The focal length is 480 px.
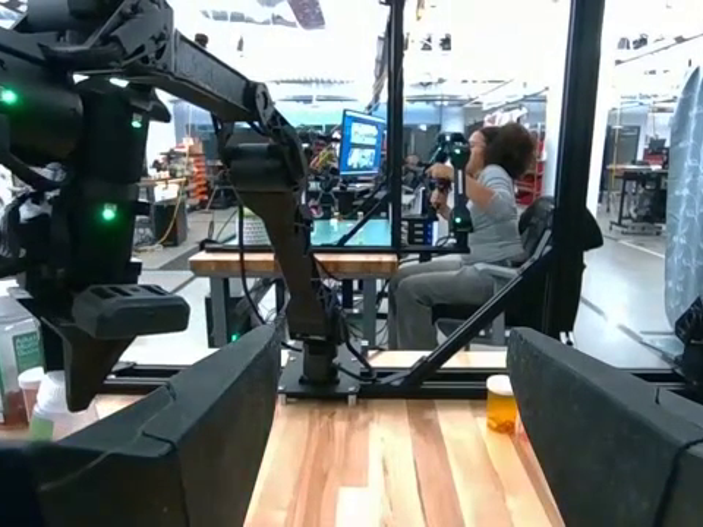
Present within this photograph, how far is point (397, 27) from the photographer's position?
60.69 inches

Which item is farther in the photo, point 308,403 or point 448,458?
point 308,403

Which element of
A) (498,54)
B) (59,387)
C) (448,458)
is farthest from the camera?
(498,54)

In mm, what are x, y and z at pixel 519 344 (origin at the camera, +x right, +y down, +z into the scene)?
(36, 17, 100)

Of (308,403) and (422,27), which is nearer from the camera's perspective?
(308,403)

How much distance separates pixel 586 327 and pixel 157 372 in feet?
10.157

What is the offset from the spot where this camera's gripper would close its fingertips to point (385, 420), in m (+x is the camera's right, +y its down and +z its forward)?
(0.037, 0.204, 0.563)

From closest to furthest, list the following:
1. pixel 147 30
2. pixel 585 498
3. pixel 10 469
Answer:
1. pixel 10 469
2. pixel 585 498
3. pixel 147 30

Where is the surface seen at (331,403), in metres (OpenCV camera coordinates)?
(-0.030, 0.214, 0.725)

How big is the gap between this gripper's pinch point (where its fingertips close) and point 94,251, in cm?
27.8

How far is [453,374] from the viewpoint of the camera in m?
0.771

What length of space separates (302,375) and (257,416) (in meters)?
0.688

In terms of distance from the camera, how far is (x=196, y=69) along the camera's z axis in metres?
0.337

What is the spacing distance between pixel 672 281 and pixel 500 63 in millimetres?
2914

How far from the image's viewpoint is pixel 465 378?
2.487 ft

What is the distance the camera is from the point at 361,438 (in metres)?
0.632

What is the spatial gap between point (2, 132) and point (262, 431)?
25.6cm

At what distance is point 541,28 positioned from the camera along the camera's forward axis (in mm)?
4588

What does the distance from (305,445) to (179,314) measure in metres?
0.350

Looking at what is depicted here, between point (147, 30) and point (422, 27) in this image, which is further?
point (422, 27)

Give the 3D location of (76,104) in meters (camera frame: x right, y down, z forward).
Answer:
(-0.166, -0.096, 0.288)

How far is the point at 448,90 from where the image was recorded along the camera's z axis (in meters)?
4.887

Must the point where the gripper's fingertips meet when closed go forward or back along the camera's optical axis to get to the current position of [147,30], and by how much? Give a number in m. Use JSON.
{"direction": "forward", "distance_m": 0.183}

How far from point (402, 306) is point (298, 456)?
1.346 m

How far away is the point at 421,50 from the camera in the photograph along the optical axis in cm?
480.1

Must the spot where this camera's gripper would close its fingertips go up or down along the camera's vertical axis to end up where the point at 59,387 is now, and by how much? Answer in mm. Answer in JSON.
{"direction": "down", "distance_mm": 74}

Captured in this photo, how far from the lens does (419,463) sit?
0.577 metres
